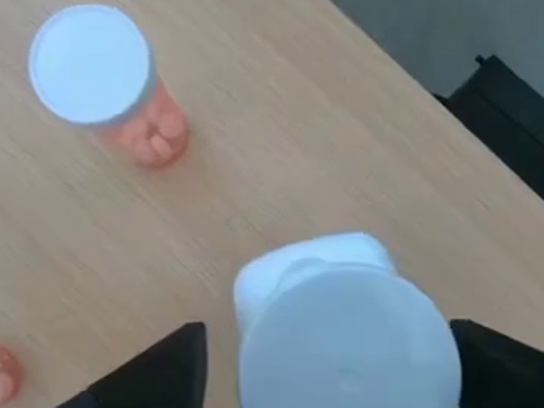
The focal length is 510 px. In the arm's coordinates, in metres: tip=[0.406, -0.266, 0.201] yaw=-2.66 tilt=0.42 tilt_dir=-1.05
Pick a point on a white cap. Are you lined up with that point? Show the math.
White cap: at (349, 376)
Where the gripper would land: (334, 344)
Offset right in the image: about 0.000 m
Offset up in the image: about -0.004 m
Image right, in the arm's axes = (cos(yaw), sin(yaw)) = (cos(-2.66), sin(-2.66)) = (-0.886, -0.463)
Image up, in the arm's axes = (-sin(yaw), cos(yaw)) = (0.463, -0.886)
Move = offset right * image right + offset up * image up = 0.000 * (-0.886, -0.463) + (-0.004) * (0.463, -0.886) = (-0.002, 0.004) m
Goal = tip + move = (0.406, -0.266) + (-0.002, 0.004) = (0.404, -0.262) m
Length of the move = sqrt((-0.002)^2 + 0.004^2) = 0.004 m
Lined up (within 0.02 m)? 0.004 < 0.02, so yes
